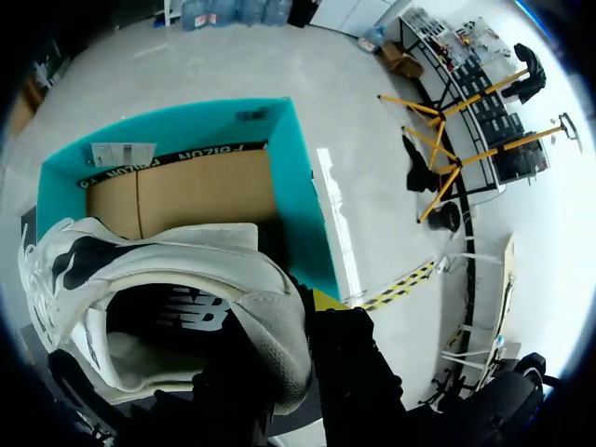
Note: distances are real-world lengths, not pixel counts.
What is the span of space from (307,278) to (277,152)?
0.647ft

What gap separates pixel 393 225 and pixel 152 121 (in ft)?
5.213

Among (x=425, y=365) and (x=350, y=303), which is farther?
(x=425, y=365)

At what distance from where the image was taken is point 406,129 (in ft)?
5.378

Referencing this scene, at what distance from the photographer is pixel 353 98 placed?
150.3cm

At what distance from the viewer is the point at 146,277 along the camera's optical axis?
0.202 feet

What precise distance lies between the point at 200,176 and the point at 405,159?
71.27 inches

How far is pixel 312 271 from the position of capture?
25.2 cm

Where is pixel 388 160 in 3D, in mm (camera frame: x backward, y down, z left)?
(-1522, -508, -766)

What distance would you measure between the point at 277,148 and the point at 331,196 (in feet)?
3.401

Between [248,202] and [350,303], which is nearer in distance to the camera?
[248,202]

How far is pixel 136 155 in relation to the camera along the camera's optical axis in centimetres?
21.4

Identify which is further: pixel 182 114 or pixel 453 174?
pixel 453 174

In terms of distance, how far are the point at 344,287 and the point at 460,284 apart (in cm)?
188.5

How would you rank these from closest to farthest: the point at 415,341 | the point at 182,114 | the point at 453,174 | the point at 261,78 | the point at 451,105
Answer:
the point at 182,114, the point at 261,78, the point at 453,174, the point at 415,341, the point at 451,105

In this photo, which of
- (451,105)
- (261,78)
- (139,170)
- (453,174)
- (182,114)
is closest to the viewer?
(182,114)

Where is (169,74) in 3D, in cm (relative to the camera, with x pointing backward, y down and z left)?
(-97.8, -115.4, 102.6)

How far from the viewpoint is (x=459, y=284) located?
70.40 inches

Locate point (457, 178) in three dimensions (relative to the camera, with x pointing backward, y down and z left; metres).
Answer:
(-1.840, -0.517, -1.973)

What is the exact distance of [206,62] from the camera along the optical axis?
1089 millimetres

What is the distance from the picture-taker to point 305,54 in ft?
4.658

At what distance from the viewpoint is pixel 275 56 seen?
130.4 centimetres

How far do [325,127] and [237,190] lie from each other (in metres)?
1.248
